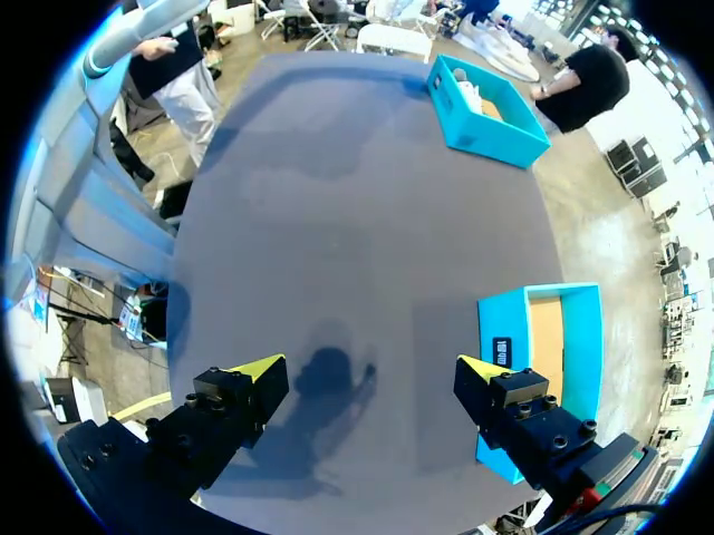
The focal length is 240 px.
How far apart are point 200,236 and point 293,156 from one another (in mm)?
272

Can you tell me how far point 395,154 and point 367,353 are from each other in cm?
44.3

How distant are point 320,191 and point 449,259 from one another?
296mm

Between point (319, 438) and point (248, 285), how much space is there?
0.308 m

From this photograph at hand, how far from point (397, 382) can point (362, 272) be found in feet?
0.692

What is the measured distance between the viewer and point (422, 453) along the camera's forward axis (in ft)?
1.171

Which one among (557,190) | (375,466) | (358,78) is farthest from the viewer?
(557,190)

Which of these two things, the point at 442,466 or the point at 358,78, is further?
the point at 358,78

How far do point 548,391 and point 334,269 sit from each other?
0.604 meters

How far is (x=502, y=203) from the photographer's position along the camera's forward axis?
526 millimetres

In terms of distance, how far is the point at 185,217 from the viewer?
1.283 feet

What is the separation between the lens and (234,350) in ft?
1.161

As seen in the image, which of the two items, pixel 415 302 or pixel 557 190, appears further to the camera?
pixel 557 190

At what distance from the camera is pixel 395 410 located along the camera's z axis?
1.227ft

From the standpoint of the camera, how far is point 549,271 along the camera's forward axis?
505 millimetres

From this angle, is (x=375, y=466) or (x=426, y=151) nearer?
(x=375, y=466)

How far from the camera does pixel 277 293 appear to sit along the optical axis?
39.2 cm

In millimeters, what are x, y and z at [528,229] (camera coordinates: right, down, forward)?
(418, -121, 523)

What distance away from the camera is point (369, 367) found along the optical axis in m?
0.387

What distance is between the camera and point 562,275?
1.687 ft

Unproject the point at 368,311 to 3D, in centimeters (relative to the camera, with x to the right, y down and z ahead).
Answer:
(-0.7, 6.6, 41.1)

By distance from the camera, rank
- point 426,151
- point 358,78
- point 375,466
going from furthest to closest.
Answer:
point 358,78
point 426,151
point 375,466

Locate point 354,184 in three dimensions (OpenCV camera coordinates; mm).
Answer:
(-38, -188, 467)
